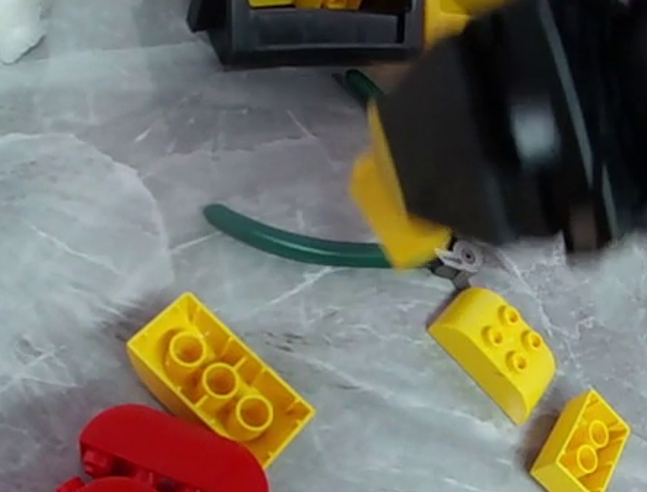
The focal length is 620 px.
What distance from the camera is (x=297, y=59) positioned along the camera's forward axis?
0.311 metres

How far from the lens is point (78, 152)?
26.2 cm

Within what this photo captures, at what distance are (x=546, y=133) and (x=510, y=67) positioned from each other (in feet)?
0.054

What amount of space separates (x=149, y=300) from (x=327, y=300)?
7.7 cm

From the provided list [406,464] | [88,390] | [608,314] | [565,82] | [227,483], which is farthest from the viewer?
[608,314]

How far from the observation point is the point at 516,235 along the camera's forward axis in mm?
151

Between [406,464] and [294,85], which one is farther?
[294,85]

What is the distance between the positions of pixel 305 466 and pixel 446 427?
0.067m

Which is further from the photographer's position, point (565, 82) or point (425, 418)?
point (425, 418)

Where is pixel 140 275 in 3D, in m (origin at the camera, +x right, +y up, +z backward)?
(-0.074, -0.011, -0.242)

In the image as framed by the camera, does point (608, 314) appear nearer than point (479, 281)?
No

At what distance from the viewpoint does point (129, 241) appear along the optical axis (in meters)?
0.248

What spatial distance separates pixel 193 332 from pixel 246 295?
0.044 meters

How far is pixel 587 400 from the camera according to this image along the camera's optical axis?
0.260 metres

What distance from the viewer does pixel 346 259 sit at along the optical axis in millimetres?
272

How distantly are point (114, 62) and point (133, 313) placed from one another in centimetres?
14.5

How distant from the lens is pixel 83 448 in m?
0.175

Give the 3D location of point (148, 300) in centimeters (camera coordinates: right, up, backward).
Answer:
(-7.0, -2.1, -23.8)

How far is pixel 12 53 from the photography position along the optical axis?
0.269 metres

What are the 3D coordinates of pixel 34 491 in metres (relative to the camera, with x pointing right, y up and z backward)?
(-0.100, -0.084, -0.183)

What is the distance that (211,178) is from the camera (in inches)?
11.05

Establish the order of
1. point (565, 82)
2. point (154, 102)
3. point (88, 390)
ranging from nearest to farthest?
point (565, 82), point (88, 390), point (154, 102)

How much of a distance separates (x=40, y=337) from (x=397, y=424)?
148mm
